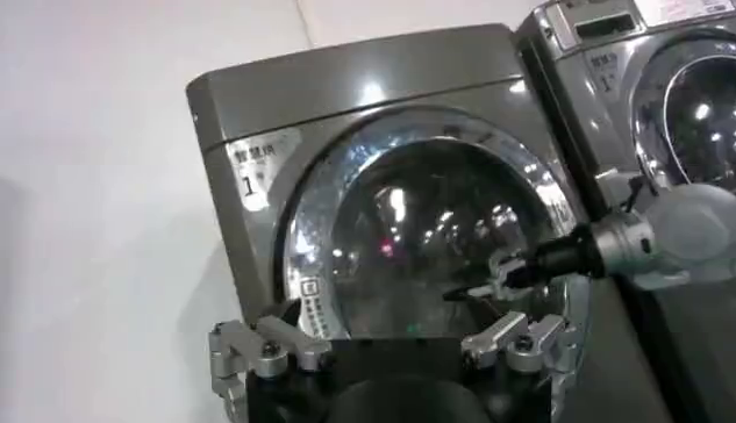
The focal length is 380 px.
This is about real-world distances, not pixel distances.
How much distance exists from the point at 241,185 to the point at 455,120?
1.243 ft

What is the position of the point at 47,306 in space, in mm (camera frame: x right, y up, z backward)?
(-955, -282, -1130)

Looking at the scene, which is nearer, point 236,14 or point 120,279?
point 120,279

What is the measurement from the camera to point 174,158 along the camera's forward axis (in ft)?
4.357

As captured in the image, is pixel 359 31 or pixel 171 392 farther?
pixel 359 31

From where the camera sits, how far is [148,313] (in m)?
1.179

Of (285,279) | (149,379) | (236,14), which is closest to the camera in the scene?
(285,279)

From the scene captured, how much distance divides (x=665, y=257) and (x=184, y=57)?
1574 mm

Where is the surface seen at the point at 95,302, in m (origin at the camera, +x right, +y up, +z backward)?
(-0.830, -0.278, -1.158)

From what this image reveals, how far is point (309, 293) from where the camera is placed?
554 mm

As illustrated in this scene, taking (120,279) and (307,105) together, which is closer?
(307,105)

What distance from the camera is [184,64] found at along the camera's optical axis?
56.20 inches

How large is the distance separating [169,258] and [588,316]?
1.179 metres

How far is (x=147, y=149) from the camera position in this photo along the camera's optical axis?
131.7cm

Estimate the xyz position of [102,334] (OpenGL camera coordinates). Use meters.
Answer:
(-0.795, -0.368, -1.138)

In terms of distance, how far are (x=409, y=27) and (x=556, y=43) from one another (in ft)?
3.228

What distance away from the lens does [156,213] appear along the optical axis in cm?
126.7

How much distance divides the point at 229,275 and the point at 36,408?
602 millimetres

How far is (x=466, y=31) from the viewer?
2.533 feet

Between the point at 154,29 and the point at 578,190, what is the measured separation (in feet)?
5.076

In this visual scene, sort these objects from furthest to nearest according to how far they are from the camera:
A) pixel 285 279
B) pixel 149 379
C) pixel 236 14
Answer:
1. pixel 236 14
2. pixel 149 379
3. pixel 285 279

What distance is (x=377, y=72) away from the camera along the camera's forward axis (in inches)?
27.52

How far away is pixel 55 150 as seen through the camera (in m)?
1.256
